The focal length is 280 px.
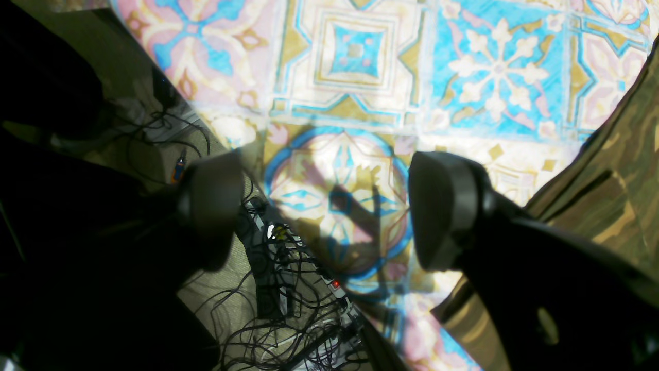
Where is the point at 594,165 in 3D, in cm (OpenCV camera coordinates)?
(16.4, -1.5, 17.4)

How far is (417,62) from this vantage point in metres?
0.168

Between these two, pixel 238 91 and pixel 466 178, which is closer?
pixel 466 178

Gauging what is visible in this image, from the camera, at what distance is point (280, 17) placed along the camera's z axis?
0.161 meters

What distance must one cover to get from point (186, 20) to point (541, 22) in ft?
0.717

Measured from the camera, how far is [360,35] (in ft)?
0.543

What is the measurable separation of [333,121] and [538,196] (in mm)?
133

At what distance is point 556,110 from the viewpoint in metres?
0.175

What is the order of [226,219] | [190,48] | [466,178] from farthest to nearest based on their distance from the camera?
[190,48] → [226,219] → [466,178]

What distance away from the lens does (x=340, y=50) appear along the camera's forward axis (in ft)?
0.537

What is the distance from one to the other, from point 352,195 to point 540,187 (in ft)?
0.381

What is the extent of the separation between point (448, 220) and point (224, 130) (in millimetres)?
128

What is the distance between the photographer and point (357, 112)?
0.535 ft

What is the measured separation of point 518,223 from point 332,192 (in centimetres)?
10.4

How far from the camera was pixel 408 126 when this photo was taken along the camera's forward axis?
0.543 feet

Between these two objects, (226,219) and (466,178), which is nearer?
(466,178)

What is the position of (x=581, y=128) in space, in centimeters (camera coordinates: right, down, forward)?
(15.6, -3.9, 17.6)

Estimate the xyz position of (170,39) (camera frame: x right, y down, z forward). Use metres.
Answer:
(-0.092, -0.083, 0.155)

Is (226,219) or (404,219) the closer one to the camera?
(226,219)

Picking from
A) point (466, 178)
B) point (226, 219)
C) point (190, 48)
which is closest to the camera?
point (466, 178)

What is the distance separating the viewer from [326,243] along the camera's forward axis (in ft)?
0.510

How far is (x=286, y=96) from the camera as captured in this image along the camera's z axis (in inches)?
6.24

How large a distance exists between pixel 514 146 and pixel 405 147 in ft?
0.226
